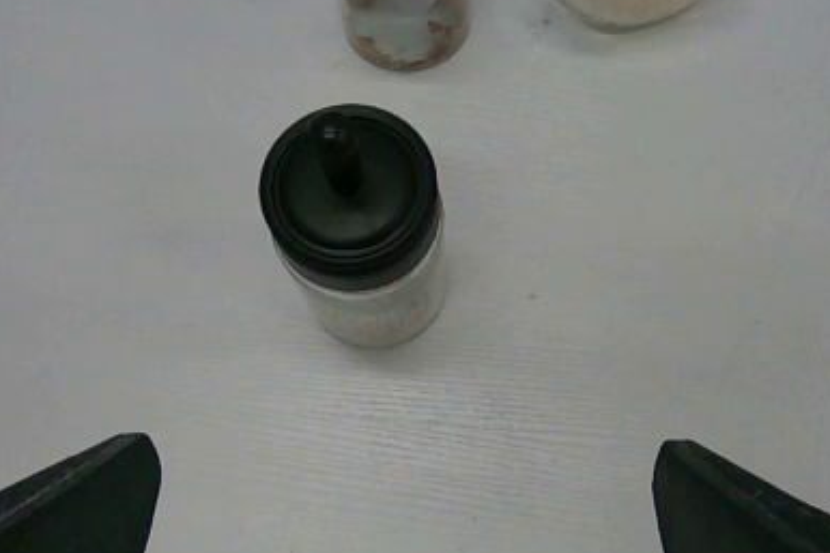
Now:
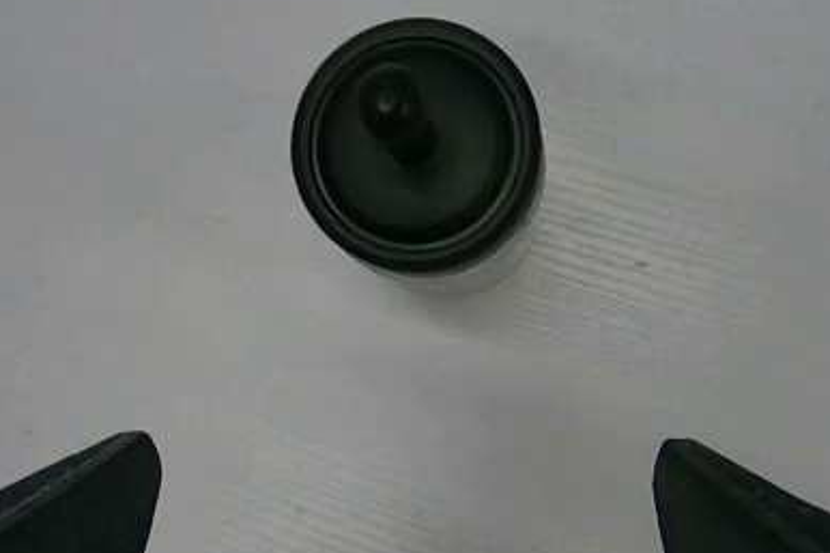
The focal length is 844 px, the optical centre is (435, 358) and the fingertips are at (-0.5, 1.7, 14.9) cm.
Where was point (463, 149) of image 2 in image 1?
[381, 183]
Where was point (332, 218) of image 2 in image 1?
[291, 239]
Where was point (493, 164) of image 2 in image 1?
[405, 192]
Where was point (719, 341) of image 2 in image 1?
[605, 343]
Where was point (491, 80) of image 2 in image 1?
[392, 135]
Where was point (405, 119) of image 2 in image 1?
[342, 143]
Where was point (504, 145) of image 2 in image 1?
[410, 179]
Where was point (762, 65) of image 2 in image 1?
[584, 142]
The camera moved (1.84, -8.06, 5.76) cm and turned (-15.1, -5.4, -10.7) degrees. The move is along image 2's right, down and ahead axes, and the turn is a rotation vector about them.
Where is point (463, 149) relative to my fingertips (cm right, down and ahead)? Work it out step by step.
Match in image 1: (381, 183)
Lens distortion: small
With the camera's turn undone = (381, 183) rotated by (15.1, 5.4, 10.7) degrees = (518, -68)
Shift in y = -68 − 149 = -217 px
Pixels from centre = -68 − 358 = -426 px
Depth = (focal length × move down − pixels from centre × move ahead) / shift = (844 × (-8.06) − (-426) × 5.76) / (-217) = (-6802.64 − (-2453.76)) / (-217) = -4348.88 / (-217) = 20.0 cm
Right of the camera = (x − centre x) × depth / focal length = (463 − 435) × 20.0 / 844 = 0.7 cm
Down from the camera = (y − centre y) × depth / focal length = (149 − 358) × 20.0 / 844 = -5.0 cm
Offset = (right, down, depth) − fingertips = (0.7, -5.0, 20.0) − (-0.5, 1.7, 14.9) = (1.2, -6.7, 5.1) cm
Is that point where the fingertips would close? no
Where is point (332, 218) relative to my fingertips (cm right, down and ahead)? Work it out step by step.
Match in image 1: (291, 239)
Lens distortion: small
With the camera's turn undone = (291, 239) rotated by (15.1, 5.4, 10.7) degrees = (412, -18)
Shift in y = -18 − 218 = -236 px
Pixels from centre = -18 − 358 = -376 px
Depth = (focal length × move down − pixels from centre × move ahead) / shift = (844 × (-8.06) − (-376) × 5.76) / (-236) = (-6802.64 − (-2165.76)) / (-236) = -4636.88 / (-236) = 19.6 cm
Right of the camera = (x − centre x) × depth / focal length = (332 − 435) × 19.6 / 844 = -2.4 cm
Down from the camera = (y − centre y) × depth / focal length = (218 − 358) × 19.6 / 844 = -3.3 cm
Offset = (right, down, depth) − fingertips = (-2.4, -3.3, 19.6) − (-0.5, 1.7, 14.9) = (-1.9, -5.0, 4.7) cm
Is that point where the fingertips would close? no
